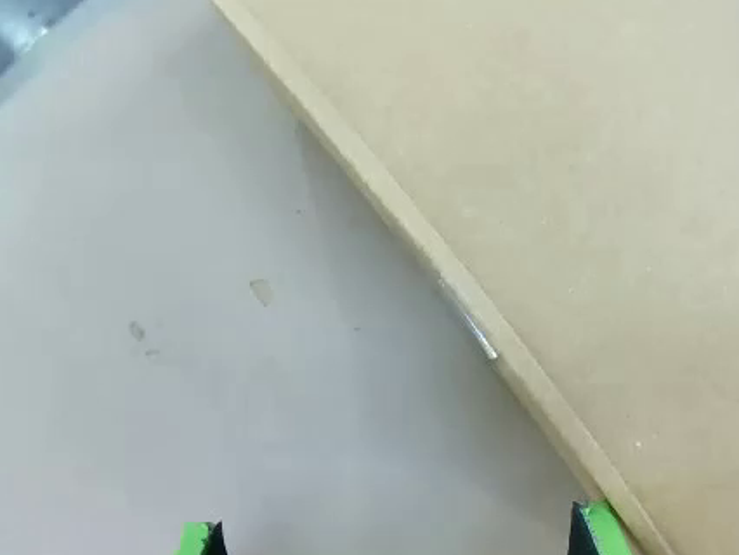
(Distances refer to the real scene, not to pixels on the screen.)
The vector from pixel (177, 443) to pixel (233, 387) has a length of 35 mm.
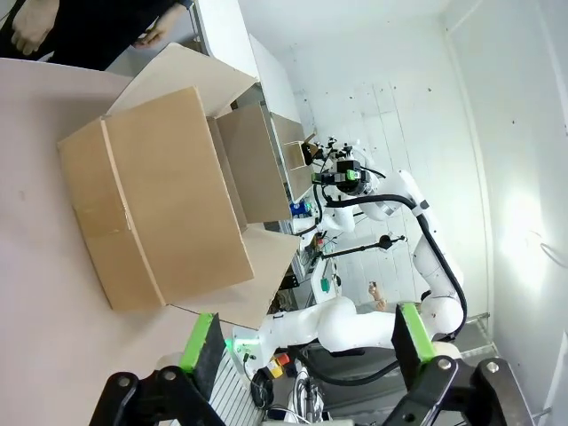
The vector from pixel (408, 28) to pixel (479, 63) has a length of 848 mm.
